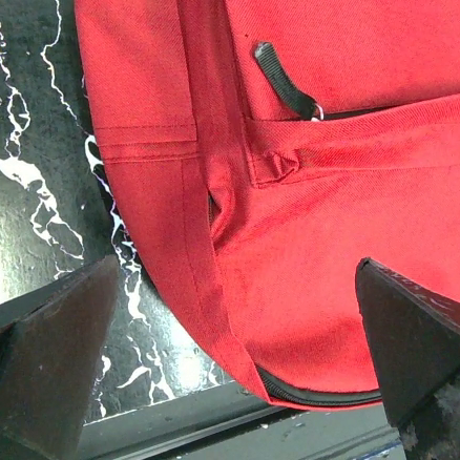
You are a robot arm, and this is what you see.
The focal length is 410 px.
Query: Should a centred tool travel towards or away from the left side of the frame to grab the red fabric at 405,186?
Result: away from
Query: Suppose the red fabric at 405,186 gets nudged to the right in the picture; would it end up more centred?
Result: no
